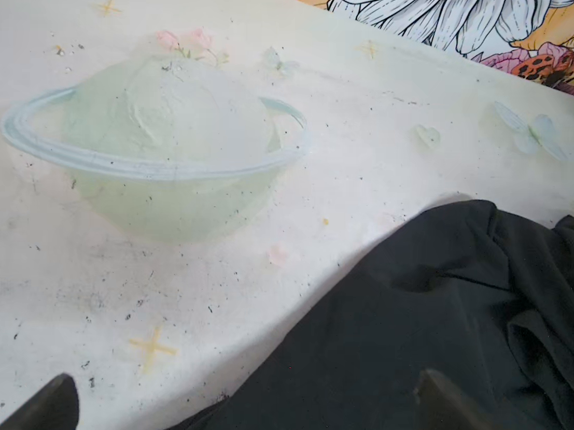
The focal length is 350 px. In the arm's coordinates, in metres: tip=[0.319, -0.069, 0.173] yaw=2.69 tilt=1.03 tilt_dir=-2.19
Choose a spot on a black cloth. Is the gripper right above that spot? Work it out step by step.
Black cloth: at (558, 319)
Where the gripper would land: (181, 414)
Gap right in the image ≈ 0.314 m
Gap up in the image ≈ 0.063 m
Image right, in the arm's axes = (cos(yaw), sin(yaw)) = (cos(2.69), sin(2.69)) = (-0.900, 0.436)
Image up, in the arm's axes = (-sin(yaw), cos(yaw)) = (-0.436, -0.900)
Move = gap right × image right + gap up × image up = 0.314 × (-0.900, 0.436) + 0.063 × (-0.436, -0.900) = (-0.310, 0.080) m
Target = tip + move = (0.319, -0.069) + (-0.310, 0.080) = (0.009, 0.011) m
Length of the move = √((-0.310)² + 0.080²) = 0.320 m
Lined up (within 0.02 m)? 0.320 ≥ 0.02, so no
